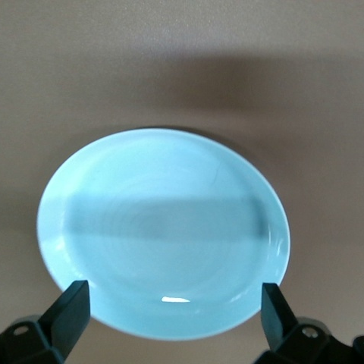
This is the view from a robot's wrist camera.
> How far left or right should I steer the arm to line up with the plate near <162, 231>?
Left: 0.017m
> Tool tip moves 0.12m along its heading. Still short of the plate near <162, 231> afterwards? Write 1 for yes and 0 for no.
0
